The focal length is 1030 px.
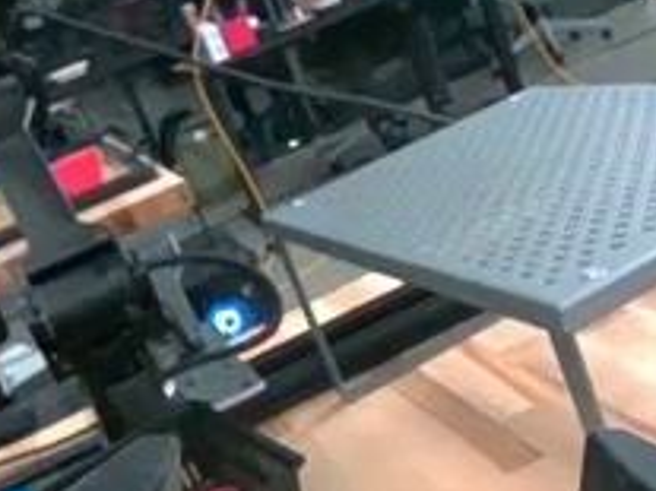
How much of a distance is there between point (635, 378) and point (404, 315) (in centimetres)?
21.1

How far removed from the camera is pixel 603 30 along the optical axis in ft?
14.26

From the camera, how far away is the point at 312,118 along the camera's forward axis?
4.39 m

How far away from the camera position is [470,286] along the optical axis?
0.43 metres

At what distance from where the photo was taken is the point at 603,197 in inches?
18.21

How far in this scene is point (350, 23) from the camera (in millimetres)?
4286

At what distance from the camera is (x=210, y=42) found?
4.13m

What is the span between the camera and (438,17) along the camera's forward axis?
4345 millimetres

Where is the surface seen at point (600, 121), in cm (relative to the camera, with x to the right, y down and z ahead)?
(15.1, -6.8, 58.3)

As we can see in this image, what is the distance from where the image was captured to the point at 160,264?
2.249 ft

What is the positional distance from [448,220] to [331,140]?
3.92 meters

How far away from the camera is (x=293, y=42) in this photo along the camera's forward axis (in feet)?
13.61

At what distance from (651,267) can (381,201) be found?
230 millimetres

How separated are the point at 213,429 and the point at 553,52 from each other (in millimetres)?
4007

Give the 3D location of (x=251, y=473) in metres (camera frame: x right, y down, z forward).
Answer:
(-0.042, 0.126, 0.565)

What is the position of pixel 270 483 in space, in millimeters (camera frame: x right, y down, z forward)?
(-29, 119, 510)
